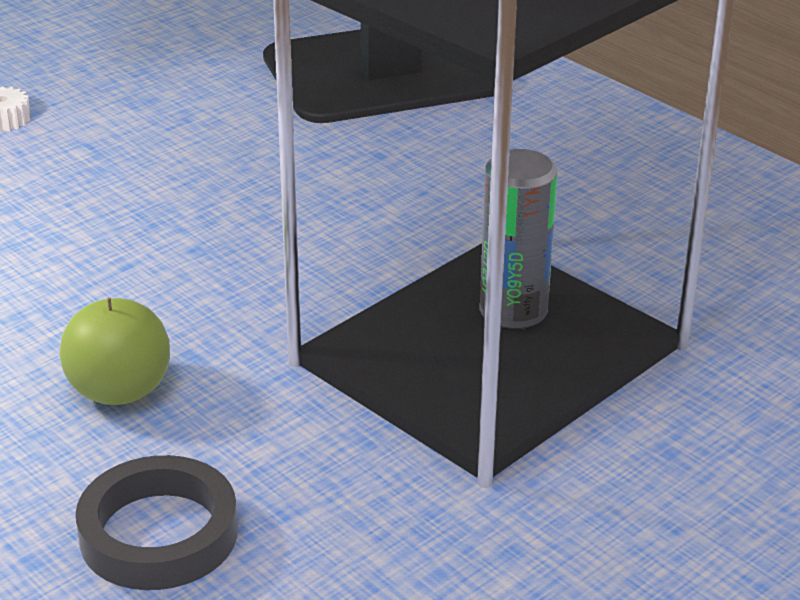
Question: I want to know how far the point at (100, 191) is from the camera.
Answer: 5 feet

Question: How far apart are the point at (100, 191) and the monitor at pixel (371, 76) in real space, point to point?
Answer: 1 foot

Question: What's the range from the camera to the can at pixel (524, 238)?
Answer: 4 feet

